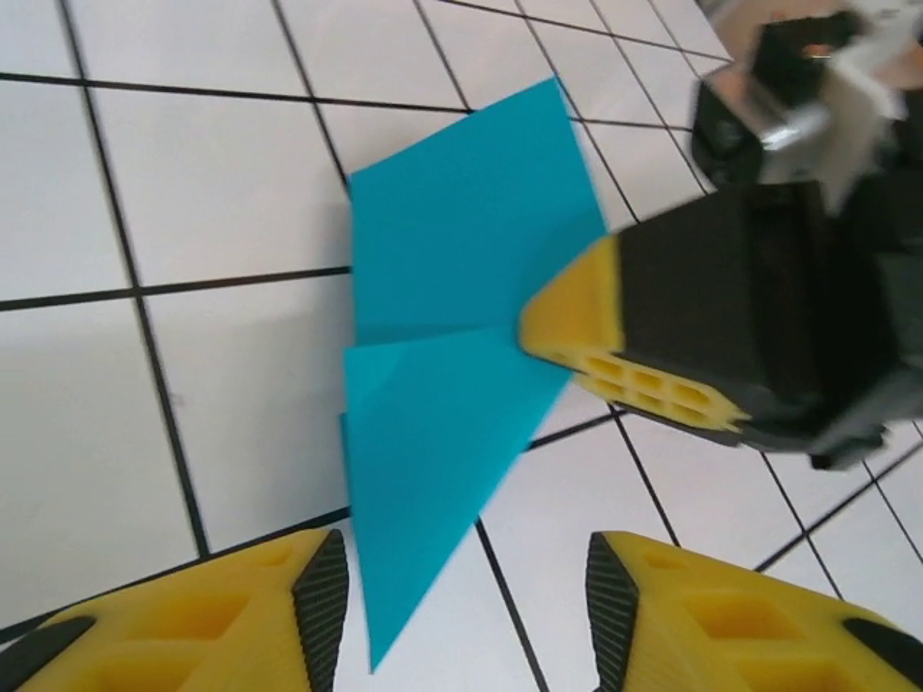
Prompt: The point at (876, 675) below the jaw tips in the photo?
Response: yes

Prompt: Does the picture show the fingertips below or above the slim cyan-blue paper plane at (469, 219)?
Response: below

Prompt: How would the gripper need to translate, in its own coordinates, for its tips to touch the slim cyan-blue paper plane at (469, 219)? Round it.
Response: right: 0 cm, up: 2 cm, forward: 14 cm

